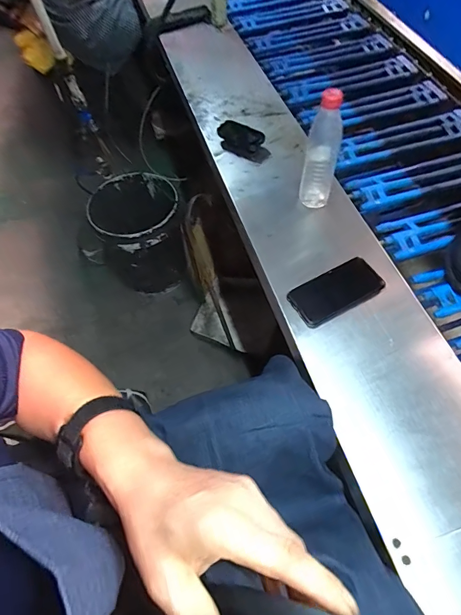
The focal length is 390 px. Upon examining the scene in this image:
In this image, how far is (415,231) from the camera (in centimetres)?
81.3

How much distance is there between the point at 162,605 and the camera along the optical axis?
0.22 m

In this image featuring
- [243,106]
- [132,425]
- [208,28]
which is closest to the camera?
[132,425]

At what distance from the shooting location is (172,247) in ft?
4.48

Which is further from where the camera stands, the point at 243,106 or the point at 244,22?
the point at 244,22

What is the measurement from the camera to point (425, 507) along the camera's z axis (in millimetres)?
520

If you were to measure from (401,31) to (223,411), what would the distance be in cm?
138.8

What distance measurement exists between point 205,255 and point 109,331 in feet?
1.61

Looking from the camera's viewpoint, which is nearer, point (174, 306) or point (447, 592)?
point (447, 592)

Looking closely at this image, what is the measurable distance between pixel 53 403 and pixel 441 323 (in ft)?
2.87

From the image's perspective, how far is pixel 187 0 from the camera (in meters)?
1.22

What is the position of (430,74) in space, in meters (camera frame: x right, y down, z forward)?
(0.580, -0.675, 1.145)

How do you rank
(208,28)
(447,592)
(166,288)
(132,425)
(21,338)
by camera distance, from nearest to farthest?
(132,425) → (21,338) → (447,592) → (208,28) → (166,288)

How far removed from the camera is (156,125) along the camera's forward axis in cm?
184.1

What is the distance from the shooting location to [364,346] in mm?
640

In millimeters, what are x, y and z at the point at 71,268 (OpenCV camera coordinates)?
(-683, -167, 1697)

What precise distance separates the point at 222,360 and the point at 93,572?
45.81 inches

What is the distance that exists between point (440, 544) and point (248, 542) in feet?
1.34

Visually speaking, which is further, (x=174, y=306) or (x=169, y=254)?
(x=174, y=306)

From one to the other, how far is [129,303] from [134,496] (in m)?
1.36

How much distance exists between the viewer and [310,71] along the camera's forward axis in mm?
1214

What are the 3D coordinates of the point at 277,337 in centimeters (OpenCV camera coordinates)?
(15.8, 9.9, 133.1)

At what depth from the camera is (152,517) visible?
24.2cm
